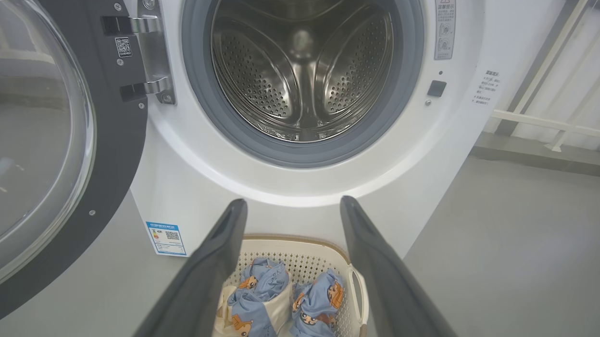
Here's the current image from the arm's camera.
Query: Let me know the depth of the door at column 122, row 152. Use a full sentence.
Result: In camera coordinates, the door at column 122, row 152 has a depth of 29.4 centimeters.
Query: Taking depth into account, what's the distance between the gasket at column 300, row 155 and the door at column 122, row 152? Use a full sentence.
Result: The Euclidean distance from the gasket at column 300, row 155 to the door at column 122, row 152 measures 25.1 centimeters.
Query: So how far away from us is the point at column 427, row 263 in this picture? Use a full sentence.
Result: The picture puts the point at column 427, row 263 at a depth of 64.1 centimeters.
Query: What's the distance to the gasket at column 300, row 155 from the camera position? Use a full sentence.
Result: The distance from the camera to the gasket at column 300, row 155 is 40.8 centimeters.
